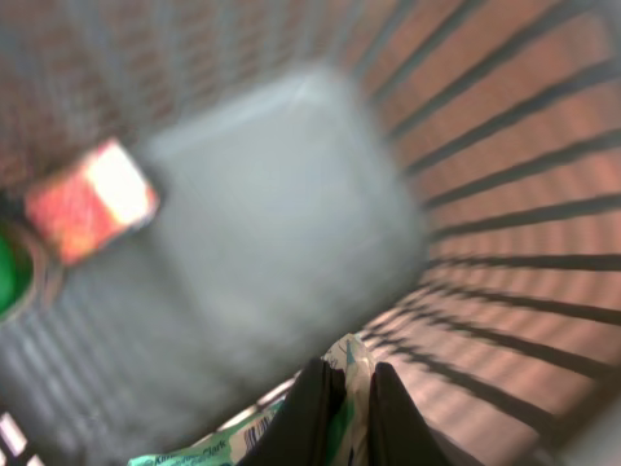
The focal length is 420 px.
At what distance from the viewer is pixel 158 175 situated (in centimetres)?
35.4

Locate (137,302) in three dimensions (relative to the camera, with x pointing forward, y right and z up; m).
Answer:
(0.347, -0.137, -0.055)

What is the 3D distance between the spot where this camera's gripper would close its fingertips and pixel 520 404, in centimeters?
13.1

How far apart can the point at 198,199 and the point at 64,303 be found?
12.8 centimetres

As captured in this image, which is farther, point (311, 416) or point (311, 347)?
point (311, 347)

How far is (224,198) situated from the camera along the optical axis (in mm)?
363

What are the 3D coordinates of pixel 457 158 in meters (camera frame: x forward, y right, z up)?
(0.307, 0.110, 0.056)

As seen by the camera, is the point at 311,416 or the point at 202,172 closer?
the point at 311,416

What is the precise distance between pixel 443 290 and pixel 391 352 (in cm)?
7.6

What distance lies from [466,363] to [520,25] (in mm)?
184

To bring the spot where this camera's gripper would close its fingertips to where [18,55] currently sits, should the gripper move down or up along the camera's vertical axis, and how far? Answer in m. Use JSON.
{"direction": "up", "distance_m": 0.111}

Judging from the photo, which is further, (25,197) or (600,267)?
(25,197)

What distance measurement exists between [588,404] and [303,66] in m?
0.317

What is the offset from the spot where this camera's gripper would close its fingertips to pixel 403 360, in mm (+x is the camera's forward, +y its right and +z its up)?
(174, 53, -49)

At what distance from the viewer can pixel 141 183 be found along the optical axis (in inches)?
13.45

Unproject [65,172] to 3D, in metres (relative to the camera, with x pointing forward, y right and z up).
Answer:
(0.324, -0.179, 0.044)

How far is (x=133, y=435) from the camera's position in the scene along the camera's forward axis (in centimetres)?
33.7

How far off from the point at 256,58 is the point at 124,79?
0.098m

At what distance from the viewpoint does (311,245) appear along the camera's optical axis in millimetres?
373

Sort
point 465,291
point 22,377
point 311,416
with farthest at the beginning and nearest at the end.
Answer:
1. point 22,377
2. point 465,291
3. point 311,416

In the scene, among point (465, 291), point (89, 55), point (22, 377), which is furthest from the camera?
point (22, 377)

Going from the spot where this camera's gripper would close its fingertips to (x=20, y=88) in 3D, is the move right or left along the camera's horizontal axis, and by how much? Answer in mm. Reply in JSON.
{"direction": "left", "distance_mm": 146}

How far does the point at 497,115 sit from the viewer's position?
0.253 m

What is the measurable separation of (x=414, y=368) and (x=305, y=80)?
0.846ft

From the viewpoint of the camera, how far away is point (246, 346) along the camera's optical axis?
0.357m

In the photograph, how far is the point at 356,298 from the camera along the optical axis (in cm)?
37.4

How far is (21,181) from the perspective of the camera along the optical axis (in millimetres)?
304
